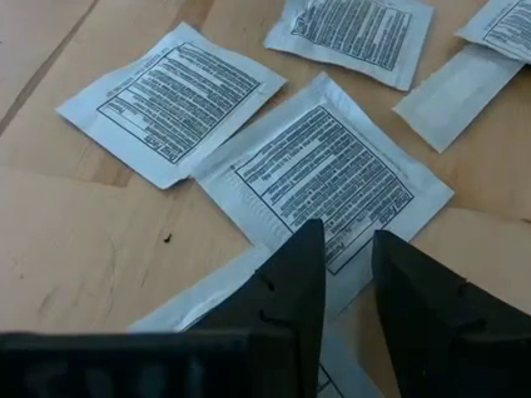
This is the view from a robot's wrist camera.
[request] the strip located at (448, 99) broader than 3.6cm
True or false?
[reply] false
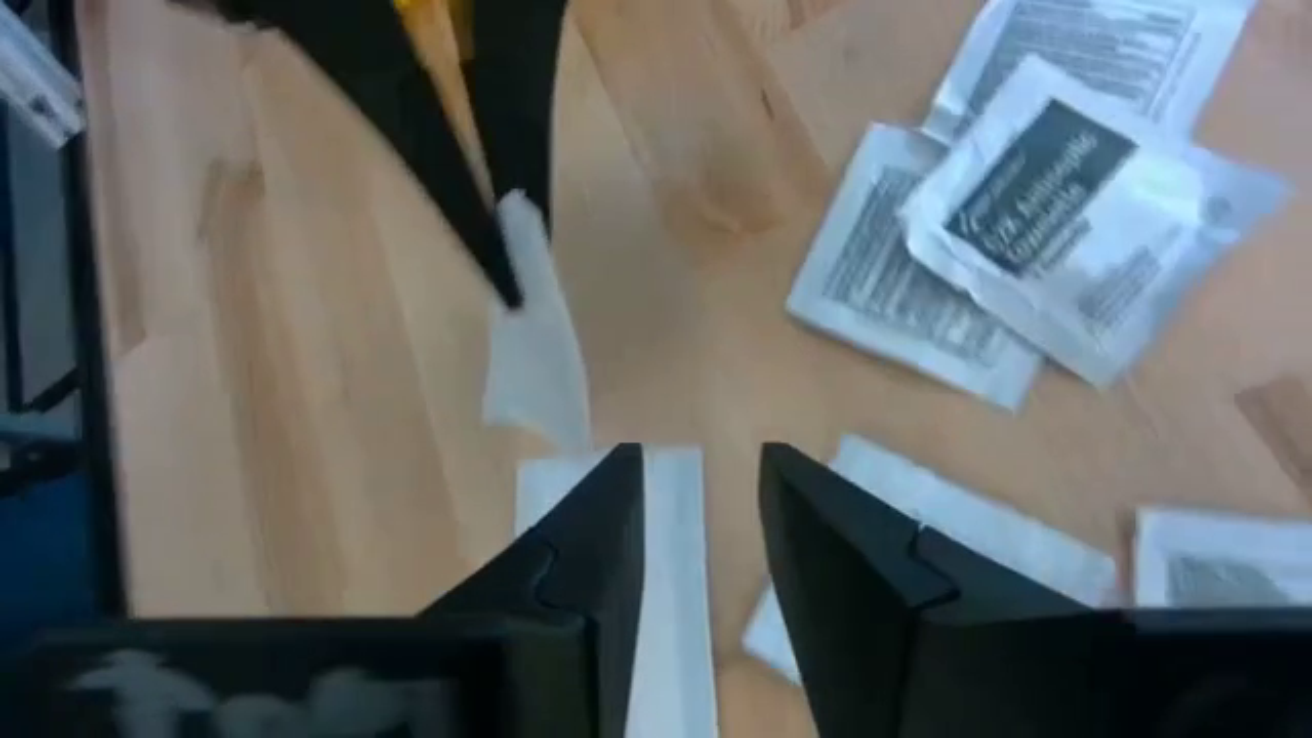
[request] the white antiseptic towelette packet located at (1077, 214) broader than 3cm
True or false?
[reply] true
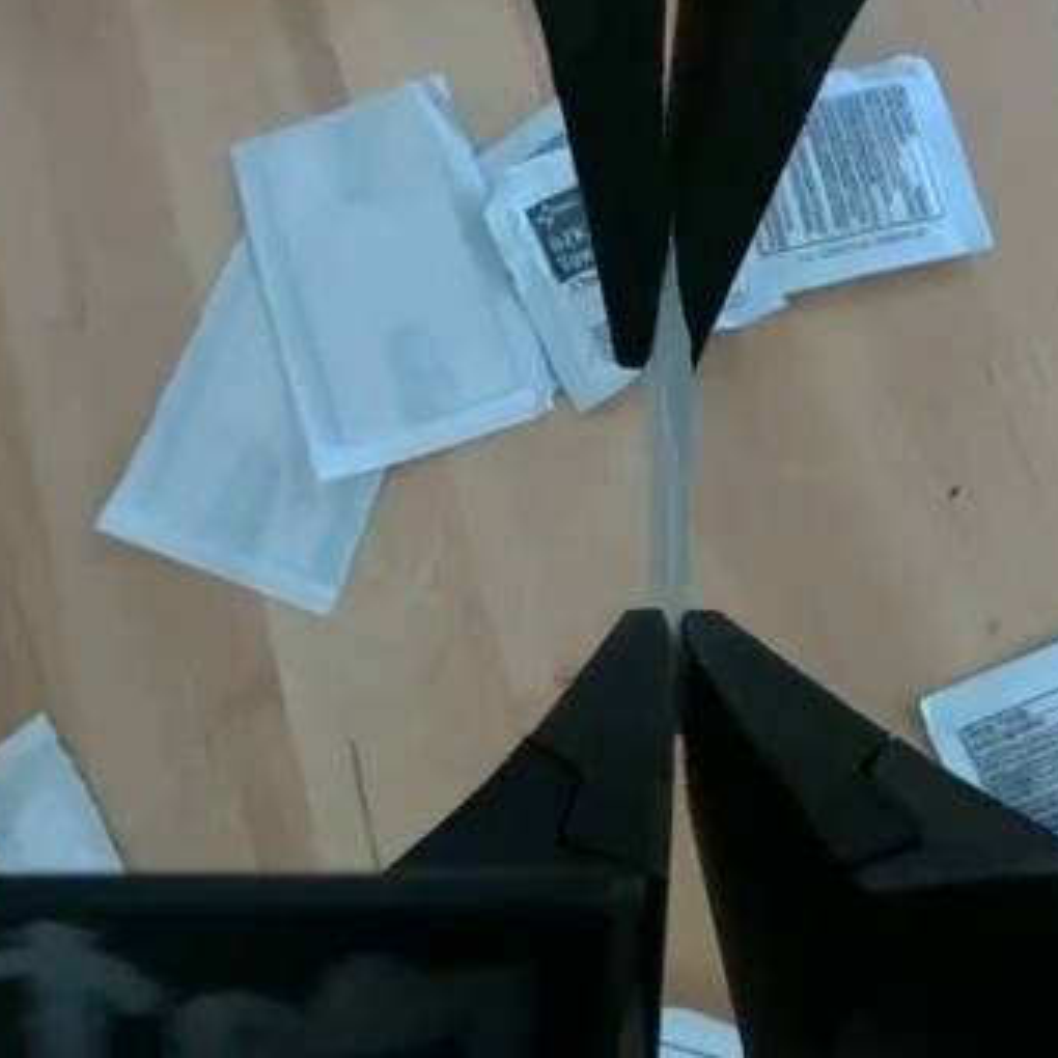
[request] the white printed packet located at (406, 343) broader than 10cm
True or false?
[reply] false
